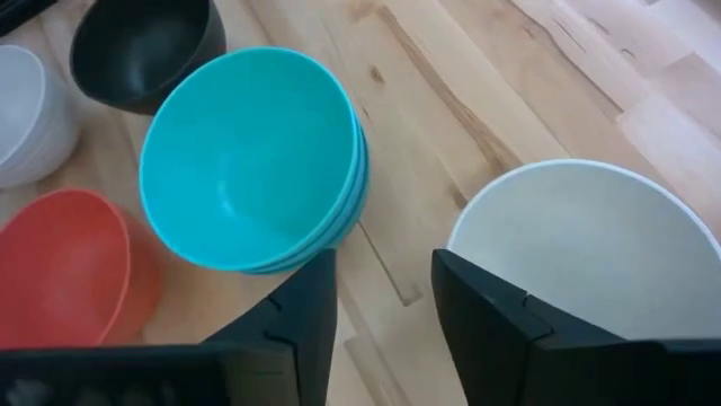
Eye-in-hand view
Question: side-to-side offset of the black bowl at (x=147, y=40) from fingertips
Answer: 0.236 metres to the left

Question: How far the fingers are from the blue bowl at (x=349, y=221)?
Answer: roughly 0.143 metres

Question: Advance the TCP 0.4 metres along its approach direction: would it remain short of the teal bowl at (x=251, y=153)? (Y/N)
Answer: N

Question: What is the forward (approach-axis) distance from the jaw tips to the white bowl at (x=41, y=124)?
Answer: roughly 0.250 metres

Question: How far left or right of the fingertips is the white bowl at (x=41, y=124)?
Answer: 0.310 metres to the left

Question: Advance the TCP 0.15 metres along its approach direction: would it remain short of the black bowl at (x=147, y=40)? (Y/N)
Answer: Y

Question: Vertical misalignment, gripper frame, to the white bowl at (x=41, y=124): how much and which way?
Answer: 0.003 metres up

Question: left or right of the gripper, the teal bowl at (x=251, y=153)?
Answer: left

